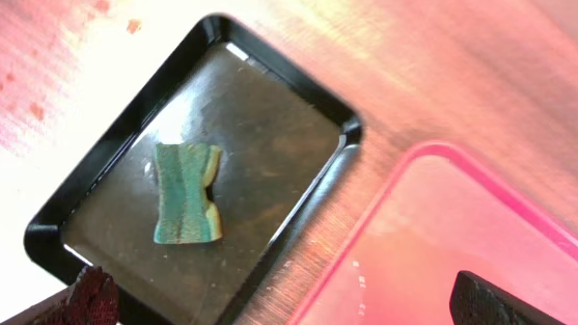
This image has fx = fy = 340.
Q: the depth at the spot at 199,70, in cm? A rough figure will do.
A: 34
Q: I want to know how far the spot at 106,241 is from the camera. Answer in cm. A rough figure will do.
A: 31
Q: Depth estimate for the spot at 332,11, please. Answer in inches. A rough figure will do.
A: 15
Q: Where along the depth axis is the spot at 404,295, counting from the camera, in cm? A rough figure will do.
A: 34
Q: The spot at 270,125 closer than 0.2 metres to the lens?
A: No.
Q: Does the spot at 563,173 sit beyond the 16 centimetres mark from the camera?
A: Yes.
